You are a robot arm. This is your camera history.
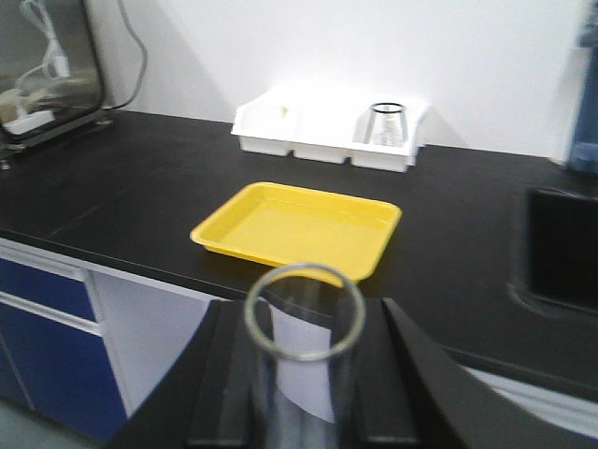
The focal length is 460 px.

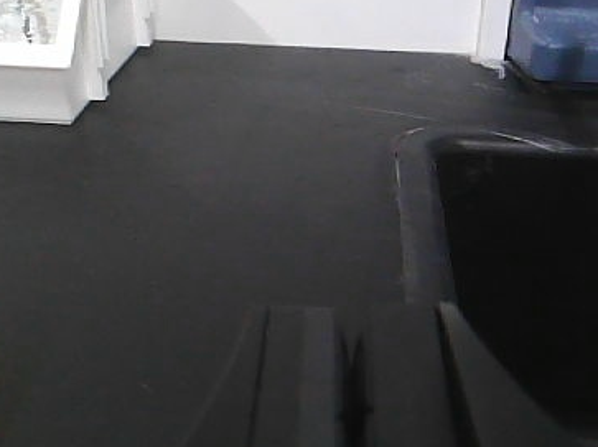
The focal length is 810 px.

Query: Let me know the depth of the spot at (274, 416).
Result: 9.3 cm
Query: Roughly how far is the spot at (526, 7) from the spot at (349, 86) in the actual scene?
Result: 17.8 cm
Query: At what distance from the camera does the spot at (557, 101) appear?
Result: 66.4 cm
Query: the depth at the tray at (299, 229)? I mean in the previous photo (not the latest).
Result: 89.1 cm
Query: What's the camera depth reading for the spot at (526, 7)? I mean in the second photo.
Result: 71.1 cm
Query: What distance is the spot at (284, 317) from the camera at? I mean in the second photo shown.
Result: 11.3 cm
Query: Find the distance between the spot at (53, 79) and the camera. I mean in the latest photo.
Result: 58.9 cm
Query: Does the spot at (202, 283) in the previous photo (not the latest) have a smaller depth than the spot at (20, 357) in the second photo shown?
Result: no
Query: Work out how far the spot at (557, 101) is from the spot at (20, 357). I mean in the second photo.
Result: 46.7 cm
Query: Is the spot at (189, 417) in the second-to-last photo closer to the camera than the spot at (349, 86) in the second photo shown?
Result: yes
